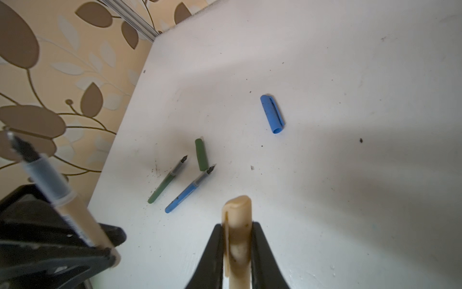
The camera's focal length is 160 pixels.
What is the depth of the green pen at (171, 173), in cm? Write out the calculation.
Physical size ≈ 12.0 cm
Edge pixels: (148, 202), (187, 156)
Size in the image = sqrt((187 - 148)^2 + (202 - 156)^2) = 60 px
Depth = focal length * physical size / size in the image = 160 * 12.0 / 60 = 32.0 cm
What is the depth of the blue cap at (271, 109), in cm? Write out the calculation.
Physical size ≈ 5.7 cm
Edge pixels: (265, 94), (280, 132)
Size in the image = sqrt((280 - 265)^2 + (132 - 94)^2) = 41 px
Depth = focal length * physical size / size in the image = 160 * 5.7 / 41 = 22.2 cm
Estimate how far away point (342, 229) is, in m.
0.15
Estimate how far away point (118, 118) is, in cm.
62.4
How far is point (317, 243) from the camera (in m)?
0.15
